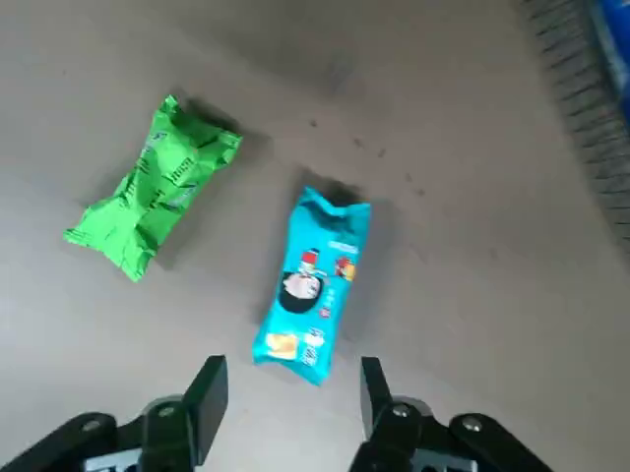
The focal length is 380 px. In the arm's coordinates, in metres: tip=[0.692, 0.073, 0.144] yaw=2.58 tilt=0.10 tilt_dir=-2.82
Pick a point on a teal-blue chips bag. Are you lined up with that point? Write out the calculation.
Teal-blue chips bag: at (310, 286)
Going straight down, the gripper lands at: (295, 313)
Offset right in the picture ~ 0.010 m
Offset up in the picture ~ 0.017 m
Picture right, in the arm's axes = (cos(yaw), sin(yaw)) = (cos(2.58), sin(2.58)) = (-0.846, 0.533)
Picture up, in the arm's axes = (-sin(yaw), cos(yaw)) = (-0.533, -0.846)
Move = offset right * picture right + offset up * picture up = 0.010 * (-0.846, 0.533) + 0.017 * (-0.533, -0.846) = (-0.018, -0.009) m
New position = tip + move = (0.692, 0.073) + (-0.018, -0.009) = (0.674, 0.064) m
Length of the move = sqrt((-0.018)**2 + (-0.009)**2) = 0.02012 m
Lined up (within 0.02 m)? 0.02012 >= 0.02, so no
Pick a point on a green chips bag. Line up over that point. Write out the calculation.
Green chips bag: at (154, 211)
Going straight down, the gripper lands at: (295, 313)
Offset right in the picture ~ -0.090 m
Offset up in the picture ~ 0.068 m
Picture right, in the arm's axes = (cos(yaw), sin(yaw)) = (cos(2.58), sin(2.58)) = (-0.846, 0.533)
Picture up, in the arm's axes = (-sin(yaw), cos(yaw)) = (-0.533, -0.846)
Move = offset right * picture right + offset up * picture up = -0.090 * (-0.846, 0.533) + 0.068 * (-0.533, -0.846) = (0.040, -0.105) m
New position = tip + move = (0.692, 0.073) + (0.040, -0.105) = (0.732, -0.032) m
Length of the move = sqrt(0.040**2 + (-0.105)**2) = 0.112 m
Lined up to begin with (within 0.02 m)? 0.112 >= 0.02, so no
